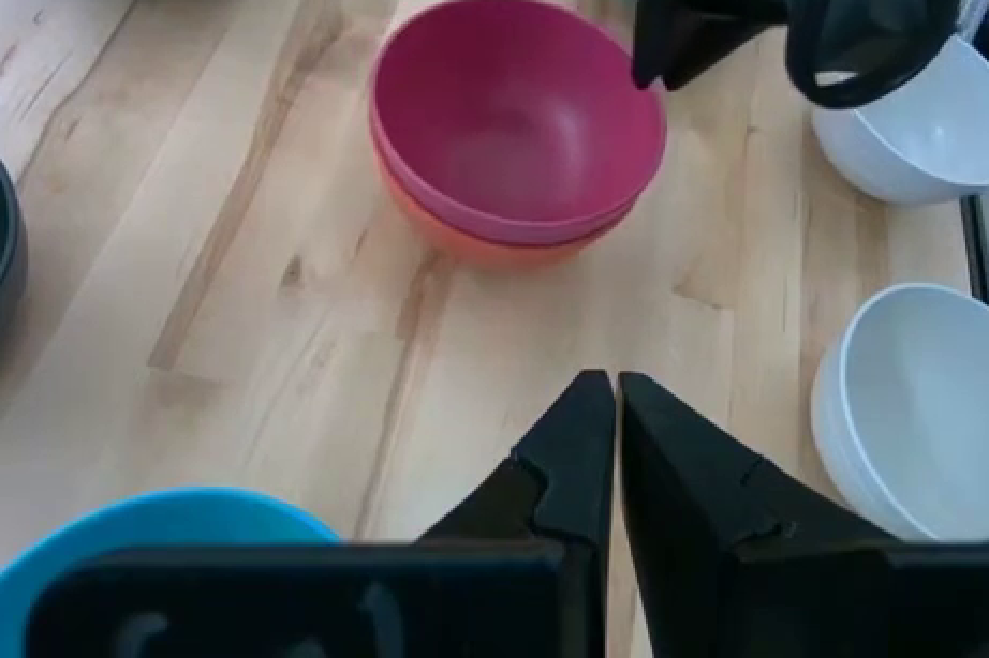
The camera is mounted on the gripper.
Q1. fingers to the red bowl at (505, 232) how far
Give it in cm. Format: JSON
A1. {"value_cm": 22.0}

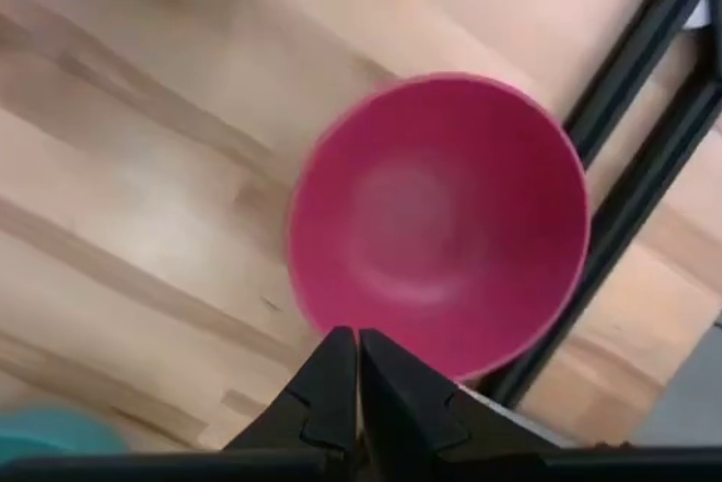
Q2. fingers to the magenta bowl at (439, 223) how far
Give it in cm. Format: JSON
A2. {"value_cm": 20.2}

